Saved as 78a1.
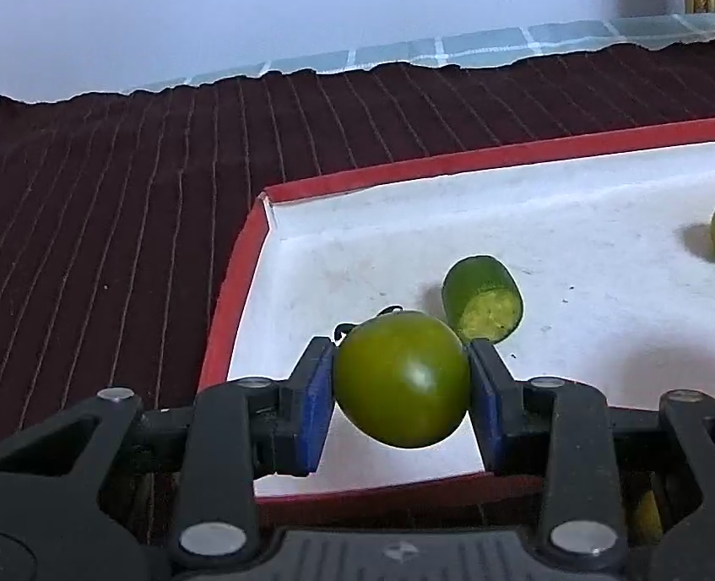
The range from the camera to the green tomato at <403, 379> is 0.133 meters.
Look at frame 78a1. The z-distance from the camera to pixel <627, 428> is 0.095 meters.
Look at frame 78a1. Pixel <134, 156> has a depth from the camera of 0.496 meters.
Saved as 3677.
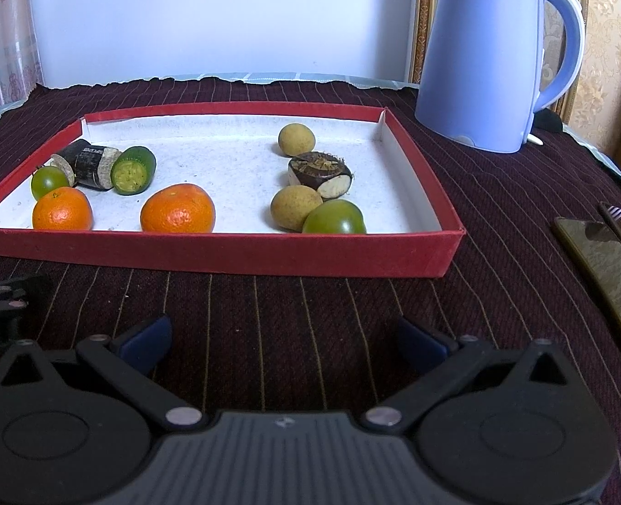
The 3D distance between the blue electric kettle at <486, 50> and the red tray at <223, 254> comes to 0.346 meters.
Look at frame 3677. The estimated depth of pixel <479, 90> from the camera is 0.315 meters.
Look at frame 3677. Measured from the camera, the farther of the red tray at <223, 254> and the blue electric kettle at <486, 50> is the blue electric kettle.
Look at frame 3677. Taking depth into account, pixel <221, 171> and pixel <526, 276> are 0.237 meters apart.
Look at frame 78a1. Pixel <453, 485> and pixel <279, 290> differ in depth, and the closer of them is pixel <453, 485>.
